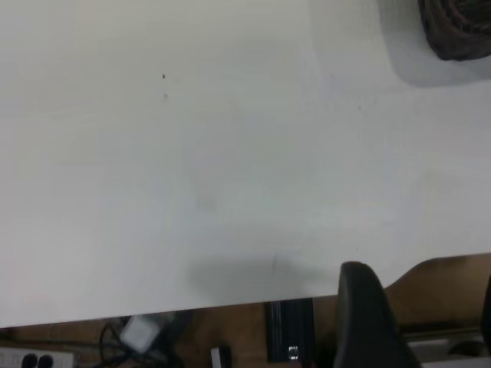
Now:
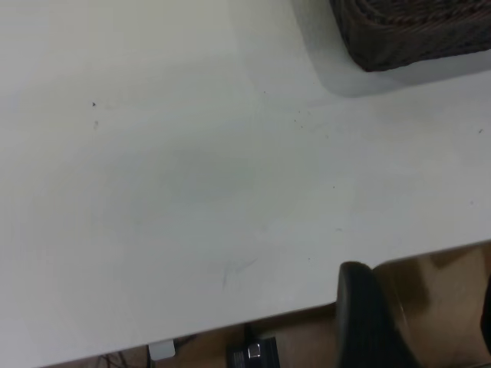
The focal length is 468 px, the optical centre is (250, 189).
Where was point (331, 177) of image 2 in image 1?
[390, 170]
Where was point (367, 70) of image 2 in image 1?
[443, 59]
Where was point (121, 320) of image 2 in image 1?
[183, 285]
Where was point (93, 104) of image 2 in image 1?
[165, 76]
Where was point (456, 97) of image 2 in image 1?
out of view
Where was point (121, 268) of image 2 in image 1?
[184, 238]
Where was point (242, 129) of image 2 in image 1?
[306, 113]
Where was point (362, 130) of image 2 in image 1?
[428, 124]
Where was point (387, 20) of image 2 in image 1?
[473, 28]
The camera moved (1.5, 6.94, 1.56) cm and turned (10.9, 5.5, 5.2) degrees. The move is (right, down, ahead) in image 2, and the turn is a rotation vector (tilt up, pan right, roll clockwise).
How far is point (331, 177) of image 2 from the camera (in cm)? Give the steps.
In image 1: (390, 170)
Lens distortion: small
With the camera's turn undone = (390, 170) rotated by (-10.9, -5.5, -5.2) degrees = (345, 248)
Parallax in y = 248 - 177 = 71 px
Pixels from centre = 248 - 189 = 59 px
Depth = (focal length * move down - pixels from centre * move ahead) / parallax = (468 * 6.94 - 59 * 1.56) / 71 = (3247.92 - 92.04) / 71 = 3155.88 / 71 = 44.4 cm
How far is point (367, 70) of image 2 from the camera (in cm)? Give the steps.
In image 1: (443, 59)
Lens distortion: small
With the camera's turn undone = (443, 59) rotated by (-10.9, -5.5, -5.2) degrees = (379, 140)
Parallax in y = 140 - 70 = 70 px
Pixels from centre = 140 - 189 = -49 px
Depth = (focal length * move down - pixels from centre * move ahead) / parallax = (468 * 6.94 - (-49) * 1.56) / 70 = (3247.92 - (-76.44)) / 70 = 3324.36 / 70 = 47.5 cm
